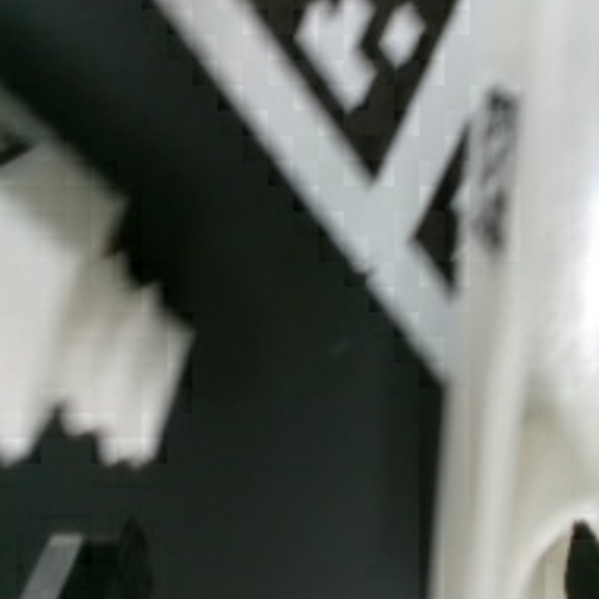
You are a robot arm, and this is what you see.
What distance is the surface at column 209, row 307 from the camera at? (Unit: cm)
Around 14.3cm.
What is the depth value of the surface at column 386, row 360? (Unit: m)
Around 0.145m.
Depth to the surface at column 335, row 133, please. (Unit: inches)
Around 5.3in.
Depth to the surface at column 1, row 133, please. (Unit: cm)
Around 12.3cm.
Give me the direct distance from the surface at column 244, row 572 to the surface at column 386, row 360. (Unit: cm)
Around 5.9cm.
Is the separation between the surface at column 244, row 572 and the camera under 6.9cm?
No.
